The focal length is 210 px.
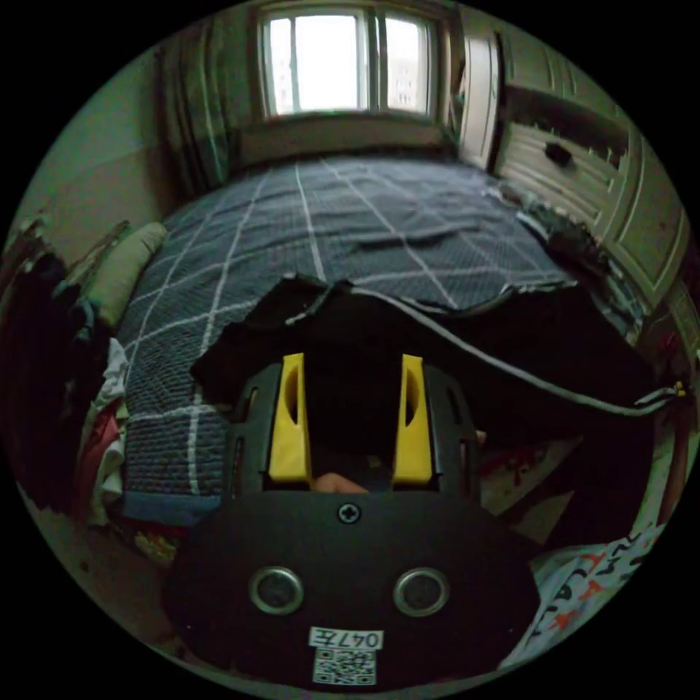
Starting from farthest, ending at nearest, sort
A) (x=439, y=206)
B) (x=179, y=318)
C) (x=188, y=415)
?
(x=439, y=206)
(x=179, y=318)
(x=188, y=415)

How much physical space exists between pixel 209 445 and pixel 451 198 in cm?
123.2

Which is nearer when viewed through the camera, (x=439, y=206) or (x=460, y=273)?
(x=460, y=273)

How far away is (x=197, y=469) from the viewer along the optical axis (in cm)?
20.1

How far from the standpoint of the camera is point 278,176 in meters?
1.074

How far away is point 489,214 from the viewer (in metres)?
0.682

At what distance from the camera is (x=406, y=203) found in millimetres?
672

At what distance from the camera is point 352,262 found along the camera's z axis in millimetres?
424

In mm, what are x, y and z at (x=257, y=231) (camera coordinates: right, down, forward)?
(-298, -390, 540)

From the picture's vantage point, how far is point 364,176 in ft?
3.026

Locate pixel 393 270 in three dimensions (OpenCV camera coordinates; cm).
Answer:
(8.6, -18.0, 40.8)

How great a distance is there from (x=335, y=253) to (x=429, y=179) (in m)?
1.137

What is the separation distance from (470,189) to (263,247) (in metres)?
1.274

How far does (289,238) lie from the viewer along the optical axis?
494 millimetres

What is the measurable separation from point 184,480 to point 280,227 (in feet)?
2.153

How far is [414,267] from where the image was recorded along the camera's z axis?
0.418 metres

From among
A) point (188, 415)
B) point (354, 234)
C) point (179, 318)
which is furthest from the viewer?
point (354, 234)

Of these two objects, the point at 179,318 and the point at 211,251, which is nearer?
the point at 179,318

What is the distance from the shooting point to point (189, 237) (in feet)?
2.024

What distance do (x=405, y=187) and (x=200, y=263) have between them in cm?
99.5

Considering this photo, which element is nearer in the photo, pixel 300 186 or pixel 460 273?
pixel 460 273

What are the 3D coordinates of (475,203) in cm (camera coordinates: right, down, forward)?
(61.9, -76.5, 75.2)

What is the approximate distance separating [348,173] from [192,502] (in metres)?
1.540
